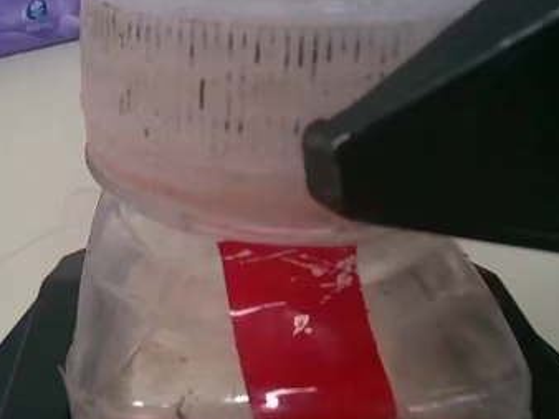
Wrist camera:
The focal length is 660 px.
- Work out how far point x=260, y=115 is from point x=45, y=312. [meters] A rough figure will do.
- 0.03 metres
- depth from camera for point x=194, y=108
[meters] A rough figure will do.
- 0.06 metres
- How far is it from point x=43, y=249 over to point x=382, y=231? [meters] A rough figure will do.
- 0.29 metres
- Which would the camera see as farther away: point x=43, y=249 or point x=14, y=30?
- point x=14, y=30
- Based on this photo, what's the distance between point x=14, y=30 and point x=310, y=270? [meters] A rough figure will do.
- 0.65 metres
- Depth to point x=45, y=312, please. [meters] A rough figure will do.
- 0.07 metres
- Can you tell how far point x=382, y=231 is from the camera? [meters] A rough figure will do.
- 0.06 metres
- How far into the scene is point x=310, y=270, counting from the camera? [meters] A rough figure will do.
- 0.06 metres
